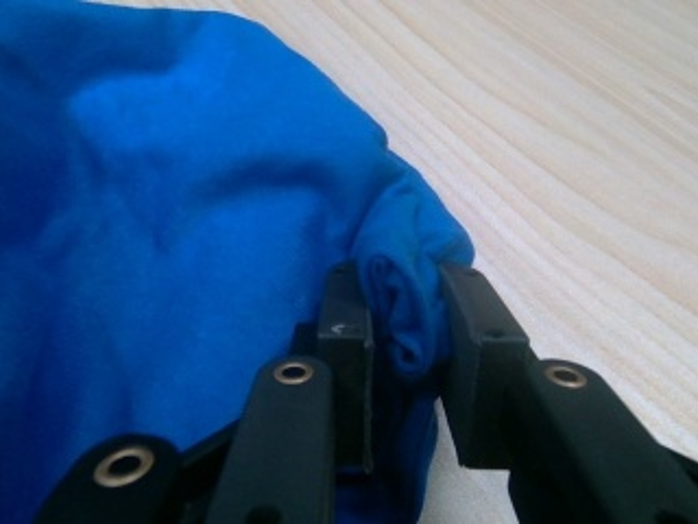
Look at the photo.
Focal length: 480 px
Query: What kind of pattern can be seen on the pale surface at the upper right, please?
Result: Light wood grain
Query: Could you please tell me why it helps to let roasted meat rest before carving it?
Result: Resting helps the meat hold on to more of its juices when it is cut.
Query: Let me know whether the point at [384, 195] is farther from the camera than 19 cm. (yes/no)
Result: no
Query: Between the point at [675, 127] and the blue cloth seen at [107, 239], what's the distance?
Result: 19 cm
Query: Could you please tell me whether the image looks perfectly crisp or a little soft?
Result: A little soft and grainy
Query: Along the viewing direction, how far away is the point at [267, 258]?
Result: 10 cm
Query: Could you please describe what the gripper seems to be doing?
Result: Gripping a piece of fabric
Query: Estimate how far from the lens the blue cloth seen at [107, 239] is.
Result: 11 cm
